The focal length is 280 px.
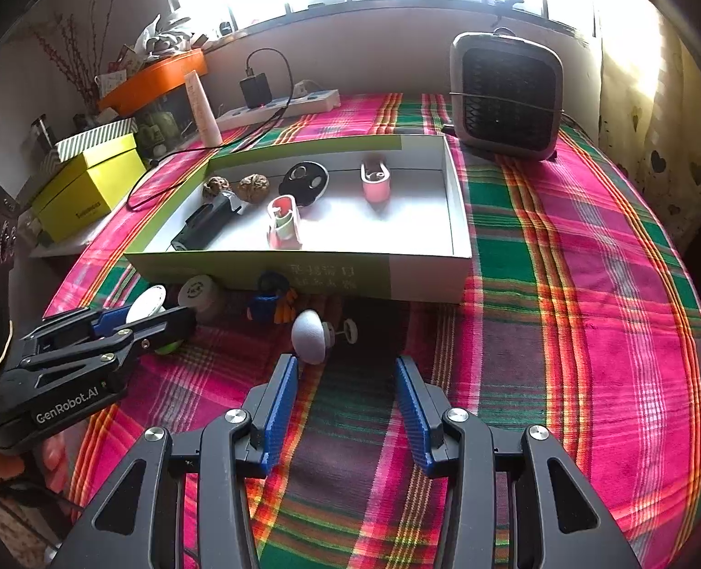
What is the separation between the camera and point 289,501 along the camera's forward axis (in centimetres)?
9.2

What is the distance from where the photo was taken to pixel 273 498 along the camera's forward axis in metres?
0.093

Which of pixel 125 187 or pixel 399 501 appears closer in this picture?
pixel 399 501

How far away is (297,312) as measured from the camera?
15.6 cm

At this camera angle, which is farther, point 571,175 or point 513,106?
point 571,175

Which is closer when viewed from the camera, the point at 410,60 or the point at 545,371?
the point at 545,371

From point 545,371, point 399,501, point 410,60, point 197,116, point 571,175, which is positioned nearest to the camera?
point 399,501

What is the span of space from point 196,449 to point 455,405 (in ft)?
0.343

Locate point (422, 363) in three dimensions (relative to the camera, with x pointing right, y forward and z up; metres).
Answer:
(0.034, 0.127, -0.037)

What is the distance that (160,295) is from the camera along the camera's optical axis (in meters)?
0.137

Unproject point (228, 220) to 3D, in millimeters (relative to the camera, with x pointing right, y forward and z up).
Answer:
(-103, 218, 55)

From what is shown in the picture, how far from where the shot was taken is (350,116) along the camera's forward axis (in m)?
0.369

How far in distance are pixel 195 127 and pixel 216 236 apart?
530 millimetres

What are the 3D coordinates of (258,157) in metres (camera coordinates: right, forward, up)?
(-0.090, 0.248, 0.126)

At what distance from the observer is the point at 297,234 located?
0.178m

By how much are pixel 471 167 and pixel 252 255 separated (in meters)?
0.211

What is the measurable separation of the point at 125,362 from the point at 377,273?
12.8 cm

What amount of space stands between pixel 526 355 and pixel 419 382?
68 mm

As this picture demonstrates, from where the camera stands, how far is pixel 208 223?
20.2cm

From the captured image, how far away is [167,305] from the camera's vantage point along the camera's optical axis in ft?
0.546

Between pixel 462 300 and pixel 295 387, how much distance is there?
97 millimetres

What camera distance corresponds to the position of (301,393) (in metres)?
0.126

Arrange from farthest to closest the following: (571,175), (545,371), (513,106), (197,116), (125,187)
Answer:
(125,187), (197,116), (571,175), (513,106), (545,371)
